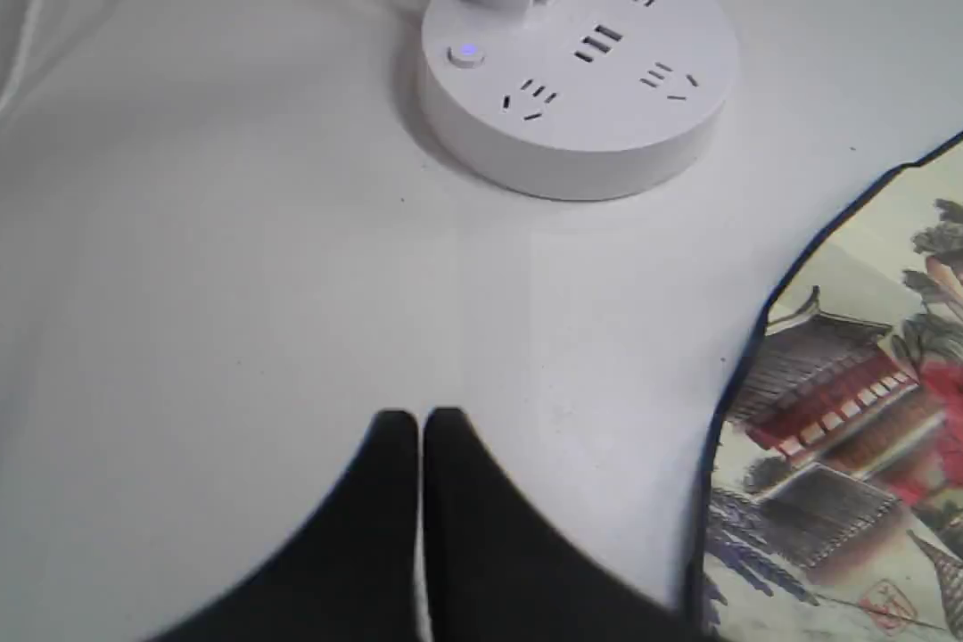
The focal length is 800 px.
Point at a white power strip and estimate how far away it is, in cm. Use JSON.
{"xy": [577, 87], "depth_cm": 36.0}
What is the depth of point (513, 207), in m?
0.361
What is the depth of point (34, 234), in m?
0.351
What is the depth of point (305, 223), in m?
0.355
